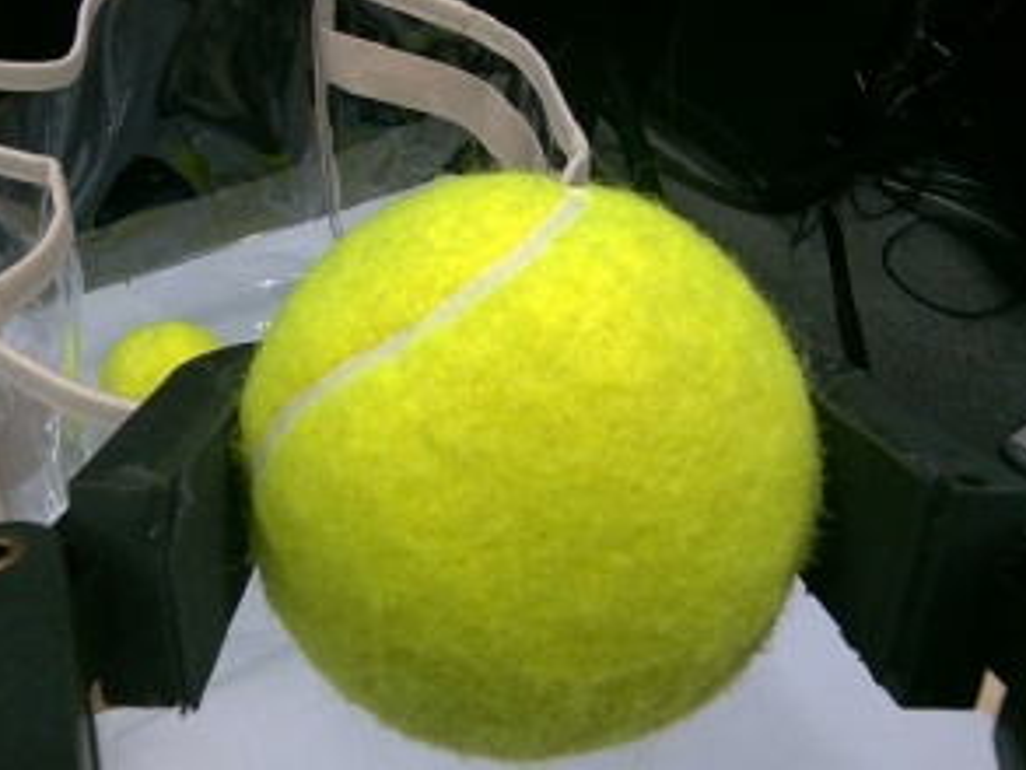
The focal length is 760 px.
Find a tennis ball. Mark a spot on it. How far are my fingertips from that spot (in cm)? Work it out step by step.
Where the fingertips would meet: at (506, 393), depth ≈ 11.2 cm
Tennis ball: at (527, 442), depth ≈ 6.6 cm
Forward = object depth - fingertip depth = 6.6 - 11.2 = -4.6 cm
Right of the fingertips ≈ -0.2 cm
Down from the fingertips ≈ 0.2 cm
Distance = sqrt(forward^2 + right^2 + down^2) = sqrt((-4.6)^2 + (-0.2)^2 + 0.2^2) = 4.6 cm
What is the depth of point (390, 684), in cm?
7.3
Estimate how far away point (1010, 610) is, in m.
0.067
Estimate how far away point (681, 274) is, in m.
0.074
